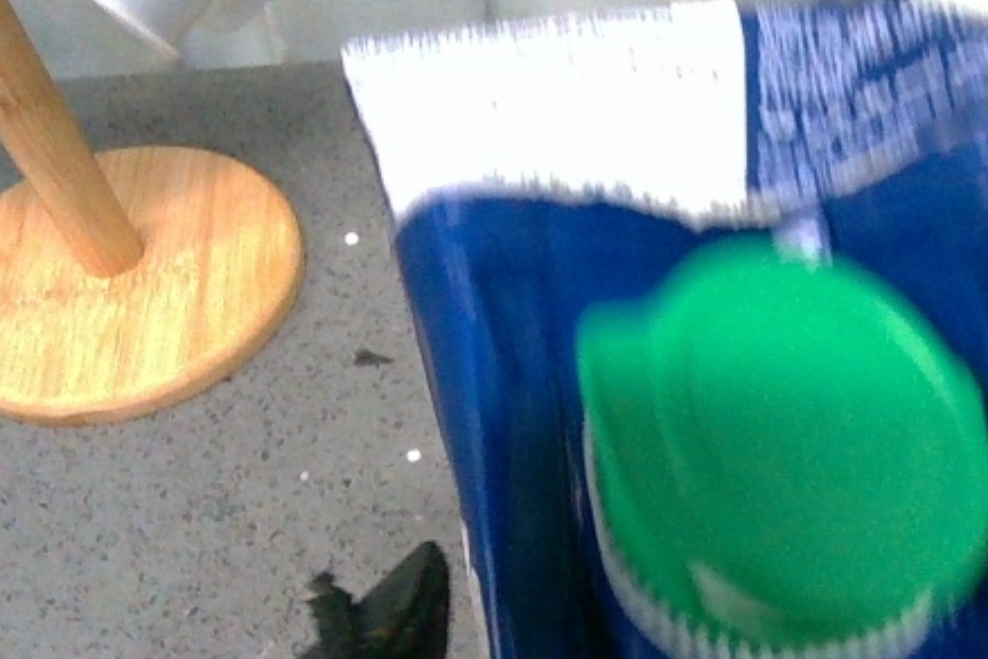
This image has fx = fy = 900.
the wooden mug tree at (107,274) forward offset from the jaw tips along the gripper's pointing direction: 0.223 m
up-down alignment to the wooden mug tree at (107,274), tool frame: down: 0.050 m
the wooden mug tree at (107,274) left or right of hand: left
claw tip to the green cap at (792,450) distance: 0.041 m
